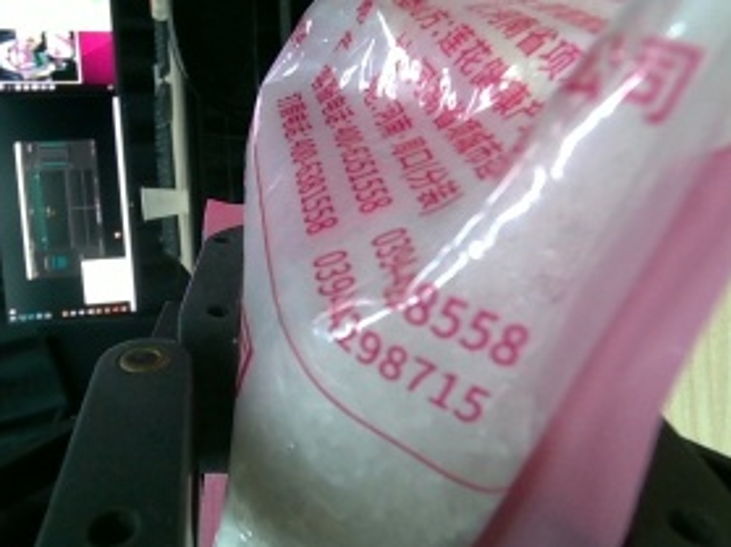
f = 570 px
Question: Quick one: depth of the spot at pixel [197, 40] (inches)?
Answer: It's roughly 45.2in from the lens.

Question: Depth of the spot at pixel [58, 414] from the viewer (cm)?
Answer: Roughly 212.5cm.

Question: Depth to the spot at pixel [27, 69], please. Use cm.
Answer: It's about 179.8cm away.

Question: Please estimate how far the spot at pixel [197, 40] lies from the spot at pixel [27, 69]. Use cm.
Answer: It's about 105.3cm.

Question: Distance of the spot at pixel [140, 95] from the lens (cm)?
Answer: About 193.3cm.

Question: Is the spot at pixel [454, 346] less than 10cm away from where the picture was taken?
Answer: Yes

